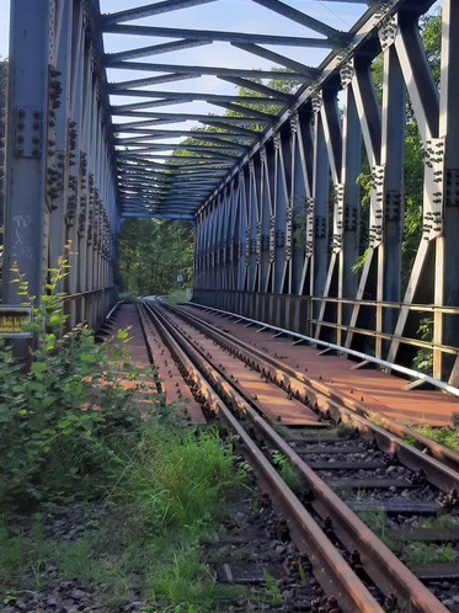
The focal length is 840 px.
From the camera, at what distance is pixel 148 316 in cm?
3525

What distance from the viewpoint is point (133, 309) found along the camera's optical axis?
44008 millimetres

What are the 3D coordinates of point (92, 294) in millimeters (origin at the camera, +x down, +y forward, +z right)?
(-297, 20256, -3254)

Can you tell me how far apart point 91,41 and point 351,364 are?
7938 mm

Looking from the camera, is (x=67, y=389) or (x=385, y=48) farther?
(x=385, y=48)

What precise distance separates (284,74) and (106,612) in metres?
15.6

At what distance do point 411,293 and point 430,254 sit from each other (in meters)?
0.65

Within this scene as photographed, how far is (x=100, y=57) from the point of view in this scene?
17777 millimetres

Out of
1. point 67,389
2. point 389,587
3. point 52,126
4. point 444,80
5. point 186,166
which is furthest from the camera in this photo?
point 186,166

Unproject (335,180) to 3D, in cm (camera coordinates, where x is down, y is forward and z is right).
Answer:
(-250, 1639, 210)

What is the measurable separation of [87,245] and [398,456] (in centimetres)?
1157

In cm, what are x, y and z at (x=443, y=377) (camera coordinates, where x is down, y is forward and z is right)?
(89, 1046, 269)

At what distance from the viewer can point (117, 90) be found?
21.2 meters

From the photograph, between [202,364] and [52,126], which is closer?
[52,126]

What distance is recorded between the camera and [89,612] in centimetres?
385

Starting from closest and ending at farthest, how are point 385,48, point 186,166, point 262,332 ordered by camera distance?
1. point 385,48
2. point 262,332
3. point 186,166

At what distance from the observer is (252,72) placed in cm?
1868

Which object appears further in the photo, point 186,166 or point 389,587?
point 186,166

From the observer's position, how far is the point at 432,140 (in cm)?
1103

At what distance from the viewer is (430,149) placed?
11028 mm

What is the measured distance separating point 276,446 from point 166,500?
2101mm

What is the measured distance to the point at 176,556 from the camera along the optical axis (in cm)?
433

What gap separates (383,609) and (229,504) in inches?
84.5
